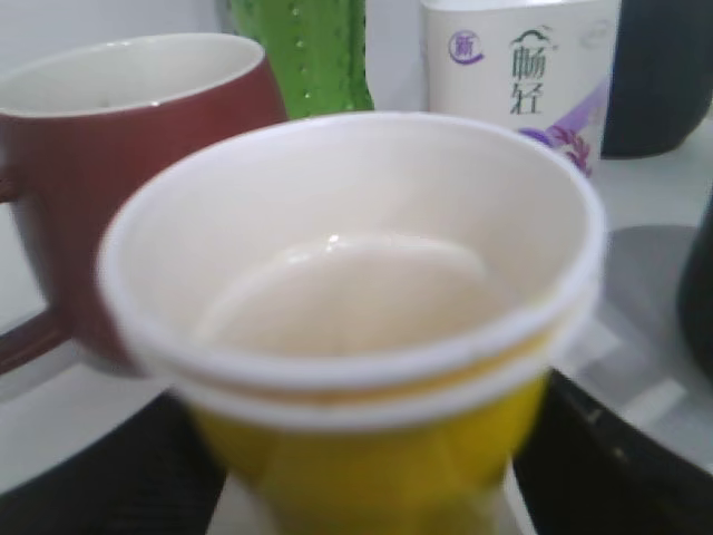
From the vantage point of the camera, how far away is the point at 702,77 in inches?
9.89

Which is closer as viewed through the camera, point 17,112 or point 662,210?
point 17,112

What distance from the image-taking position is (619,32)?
0.24 metres

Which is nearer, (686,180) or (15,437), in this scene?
(15,437)

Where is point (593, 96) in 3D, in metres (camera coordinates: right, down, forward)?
(0.070, -0.045, 0.163)

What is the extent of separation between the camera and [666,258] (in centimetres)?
19.8

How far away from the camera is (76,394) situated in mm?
165

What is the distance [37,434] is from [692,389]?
0.587 ft

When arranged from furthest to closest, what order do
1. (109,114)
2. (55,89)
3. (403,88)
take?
(403,88) > (55,89) > (109,114)

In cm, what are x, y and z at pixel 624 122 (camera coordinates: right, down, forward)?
(12.5, -5.9, 25.9)

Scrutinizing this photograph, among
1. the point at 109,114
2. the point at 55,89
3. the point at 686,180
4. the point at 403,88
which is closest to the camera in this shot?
the point at 109,114

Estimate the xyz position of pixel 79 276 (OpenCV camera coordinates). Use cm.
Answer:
(-7.5, 0.8, 14.9)

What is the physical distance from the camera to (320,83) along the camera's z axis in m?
0.23

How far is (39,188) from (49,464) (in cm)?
7.1

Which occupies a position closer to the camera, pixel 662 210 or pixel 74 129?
pixel 74 129

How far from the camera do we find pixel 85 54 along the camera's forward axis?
183 millimetres

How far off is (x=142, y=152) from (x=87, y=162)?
13 mm

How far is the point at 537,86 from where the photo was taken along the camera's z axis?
15.8cm

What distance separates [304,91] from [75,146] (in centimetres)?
12.0

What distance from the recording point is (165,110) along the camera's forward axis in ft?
0.43

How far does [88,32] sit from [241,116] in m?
0.20

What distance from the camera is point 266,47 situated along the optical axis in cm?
22.7
